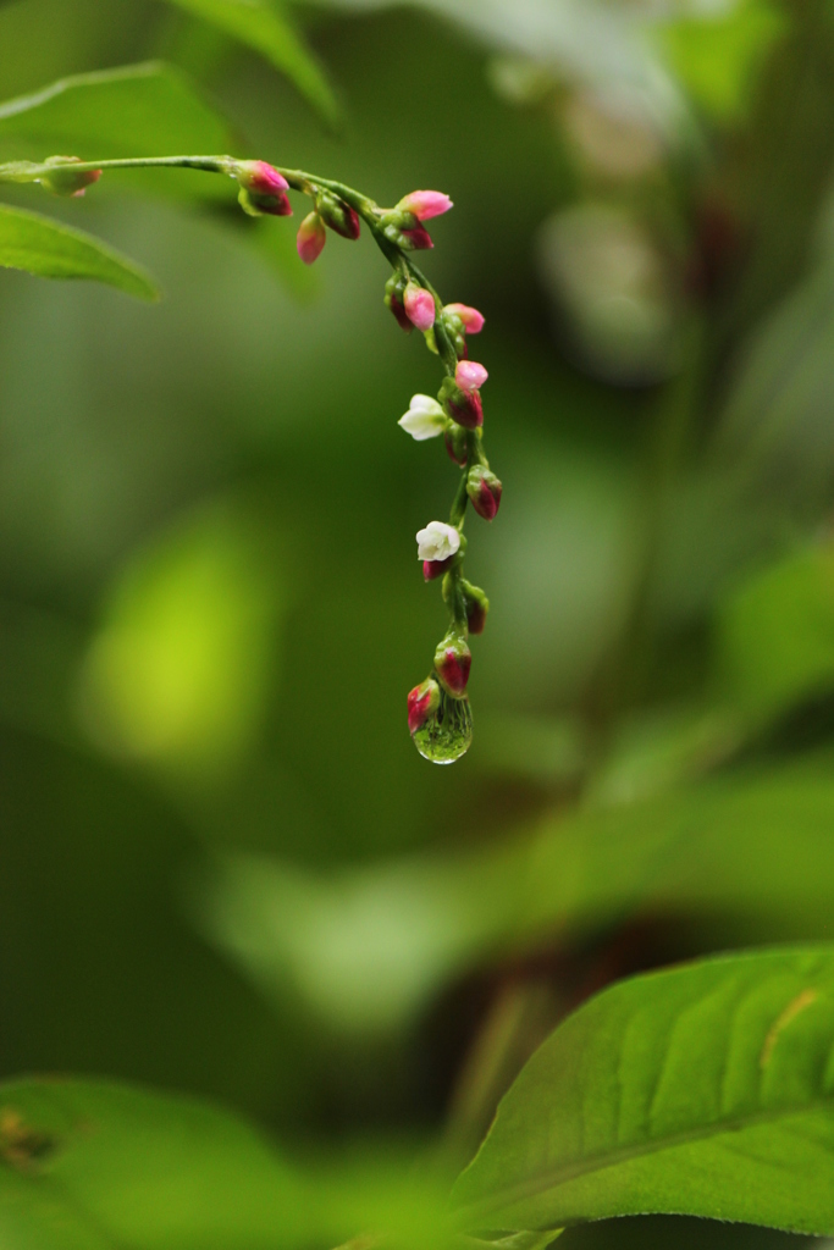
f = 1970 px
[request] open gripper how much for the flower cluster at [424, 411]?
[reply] About 0.8 cm.
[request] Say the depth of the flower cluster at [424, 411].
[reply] About 13.6 cm.
